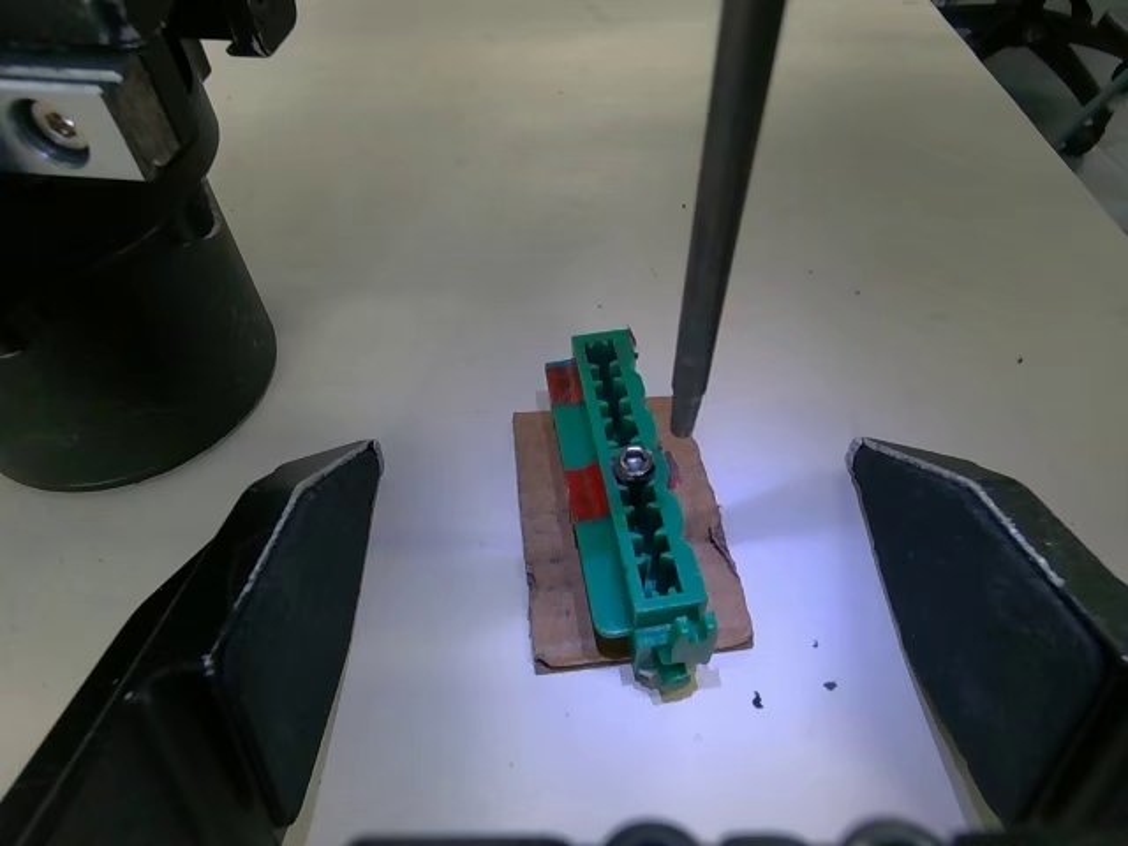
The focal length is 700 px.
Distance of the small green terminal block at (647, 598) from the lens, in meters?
0.080 meters or so.
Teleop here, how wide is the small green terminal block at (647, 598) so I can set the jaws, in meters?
Looks like 0.013 meters.
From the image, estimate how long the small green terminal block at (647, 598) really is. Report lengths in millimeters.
Roughly 50 millimeters.
